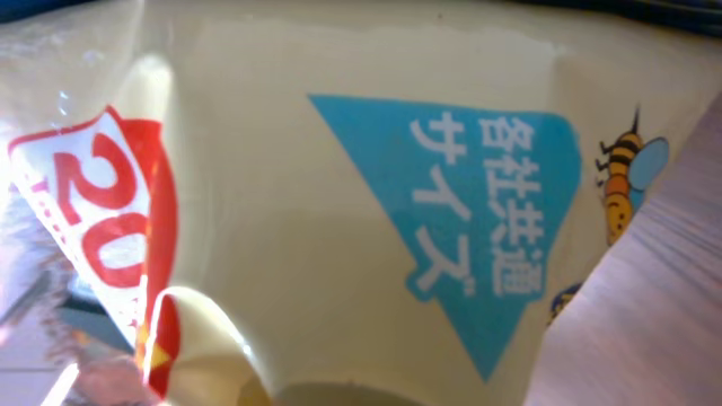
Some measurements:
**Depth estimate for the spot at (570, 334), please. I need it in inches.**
Roughly 11.8 inches.

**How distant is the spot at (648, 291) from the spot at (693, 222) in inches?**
Roughly 2.1 inches.

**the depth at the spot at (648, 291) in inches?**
Roughly 9.3 inches.

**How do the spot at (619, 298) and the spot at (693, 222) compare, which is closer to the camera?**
The spot at (693, 222).

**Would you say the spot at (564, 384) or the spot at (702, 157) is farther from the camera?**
The spot at (564, 384).

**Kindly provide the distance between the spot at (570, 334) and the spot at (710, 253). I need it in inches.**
Roughly 5.0 inches.

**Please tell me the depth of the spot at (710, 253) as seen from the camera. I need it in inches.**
Roughly 8.1 inches.

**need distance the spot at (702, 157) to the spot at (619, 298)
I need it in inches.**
Roughly 4.2 inches.

